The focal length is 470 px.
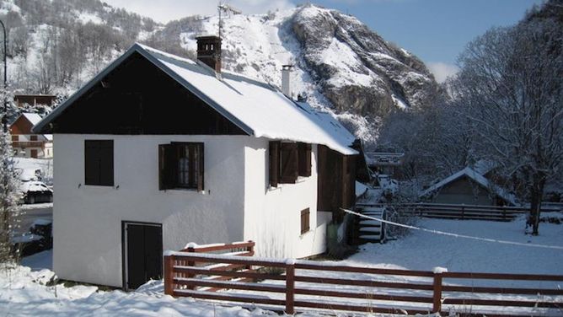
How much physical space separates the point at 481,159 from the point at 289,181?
2694 centimetres

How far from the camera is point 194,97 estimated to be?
1360cm

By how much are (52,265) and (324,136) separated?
36.3 ft

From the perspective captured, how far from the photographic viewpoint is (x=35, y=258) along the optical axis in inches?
765

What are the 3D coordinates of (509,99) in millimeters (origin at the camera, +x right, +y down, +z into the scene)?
(12559, -3273, 25750)

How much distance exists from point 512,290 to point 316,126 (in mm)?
13309

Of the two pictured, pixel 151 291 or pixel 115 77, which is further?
pixel 115 77

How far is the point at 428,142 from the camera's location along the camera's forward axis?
173 ft

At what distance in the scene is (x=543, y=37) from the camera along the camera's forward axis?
90.0 ft

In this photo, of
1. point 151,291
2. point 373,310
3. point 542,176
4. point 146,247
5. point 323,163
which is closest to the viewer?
point 373,310

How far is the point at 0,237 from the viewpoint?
476 inches

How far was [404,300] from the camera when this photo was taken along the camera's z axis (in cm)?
828

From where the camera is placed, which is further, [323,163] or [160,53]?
[323,163]

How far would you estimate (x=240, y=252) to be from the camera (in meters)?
12.8

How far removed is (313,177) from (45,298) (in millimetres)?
12828

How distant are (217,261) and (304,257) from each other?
10127mm

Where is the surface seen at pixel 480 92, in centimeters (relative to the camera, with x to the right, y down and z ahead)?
(1225, -407, 2873)

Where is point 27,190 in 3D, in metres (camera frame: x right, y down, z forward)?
(-22.22, 2.76, 40.88)

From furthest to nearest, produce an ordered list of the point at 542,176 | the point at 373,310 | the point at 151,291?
1. the point at 542,176
2. the point at 151,291
3. the point at 373,310

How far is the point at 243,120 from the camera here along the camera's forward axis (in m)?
12.8

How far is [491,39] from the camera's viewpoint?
90.9 feet

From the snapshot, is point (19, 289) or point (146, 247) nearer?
point (19, 289)

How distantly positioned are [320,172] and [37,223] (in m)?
13.2
